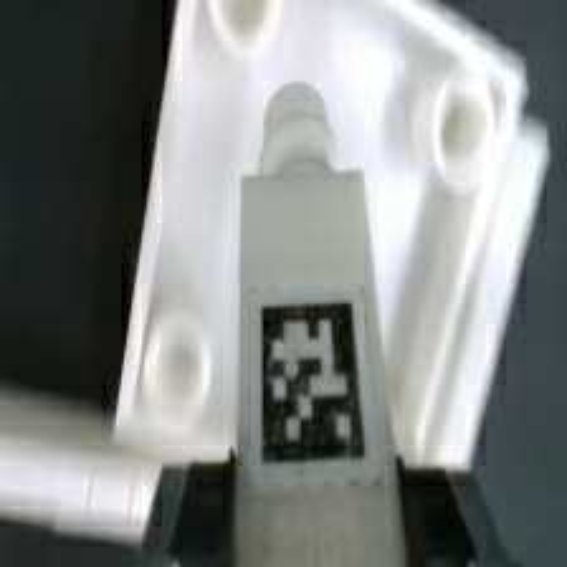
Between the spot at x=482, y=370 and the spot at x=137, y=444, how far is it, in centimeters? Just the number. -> 19.2
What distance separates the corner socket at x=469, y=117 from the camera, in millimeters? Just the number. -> 212
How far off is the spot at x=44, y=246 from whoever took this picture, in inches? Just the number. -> 7.8
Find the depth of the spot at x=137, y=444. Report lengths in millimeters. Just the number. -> 216
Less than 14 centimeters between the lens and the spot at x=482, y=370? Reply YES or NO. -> NO.
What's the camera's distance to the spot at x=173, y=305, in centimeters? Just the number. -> 20.9
